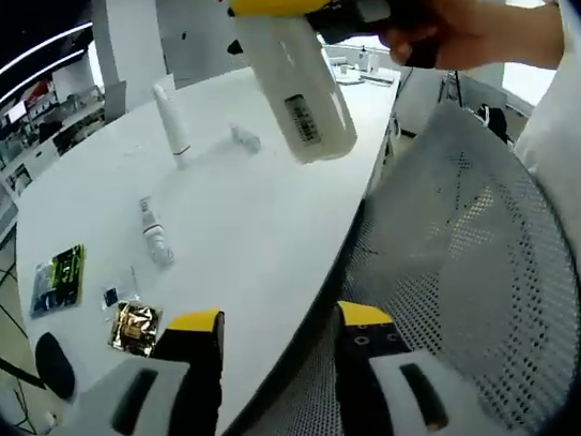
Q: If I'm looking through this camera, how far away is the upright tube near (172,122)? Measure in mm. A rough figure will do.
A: 343 mm.
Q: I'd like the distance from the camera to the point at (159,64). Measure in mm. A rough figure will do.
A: 2122 mm.
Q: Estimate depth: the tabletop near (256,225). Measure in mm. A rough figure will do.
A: 300 mm.
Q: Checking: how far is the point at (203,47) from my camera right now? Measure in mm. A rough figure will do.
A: 2367 mm.
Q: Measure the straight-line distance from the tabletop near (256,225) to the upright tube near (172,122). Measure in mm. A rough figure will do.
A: 250 mm.
